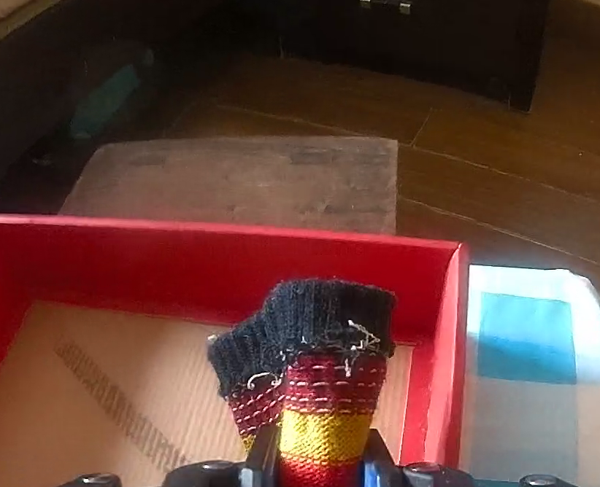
Input: Give me the range from the camera to point (565, 222). Measure in inches.
Output: 27.6 in
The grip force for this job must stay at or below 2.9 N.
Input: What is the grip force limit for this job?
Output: 2.9 N
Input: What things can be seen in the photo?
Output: Striped knitted socks, a red box with a cardboard bottom, a blue and white item, a flat brown panel, dark furniture, a wooden floor and part of the gripper are in view.
Input: So how far away from us is point (484, 433) in this picture (inches)?
Output: 9.5 in
Input: Let me know the depth of the rolled striped sock at (318, 391). Measure in inches.
Output: 4.4 in
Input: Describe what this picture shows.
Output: A gripper holds striped knitted socks with dark cuffs over a red-sided box with a plain cardboard bottom, with a wooden floor behind it.
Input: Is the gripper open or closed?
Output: The gripper is closed on a striped knitted item.
